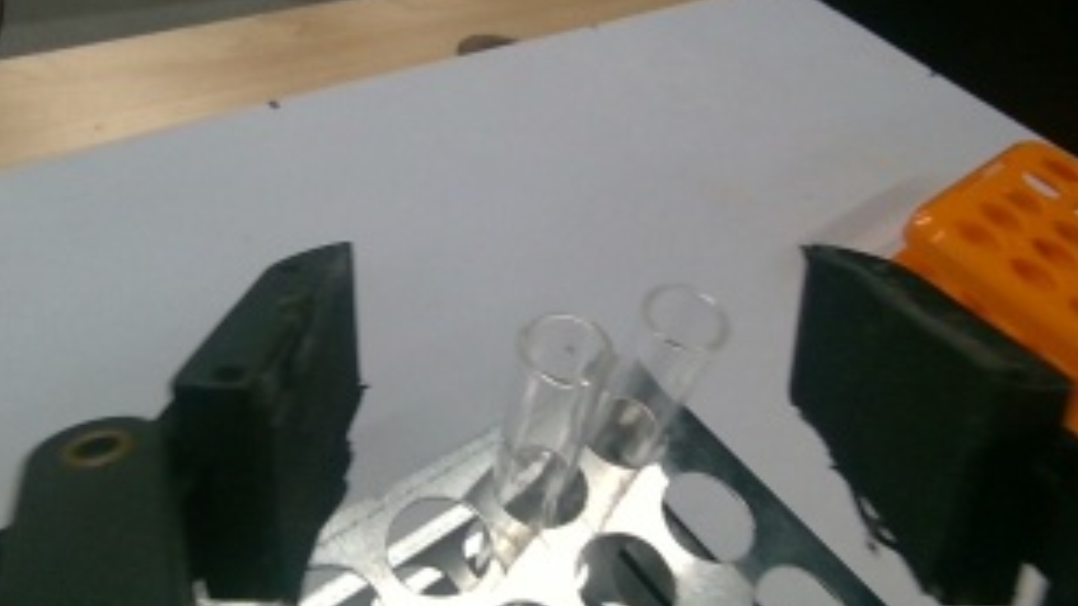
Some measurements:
The distance between the lens and the test tube at pixel (565, 348) is five inches.
The orange plastic rack appears at a camera distance of eleven inches.
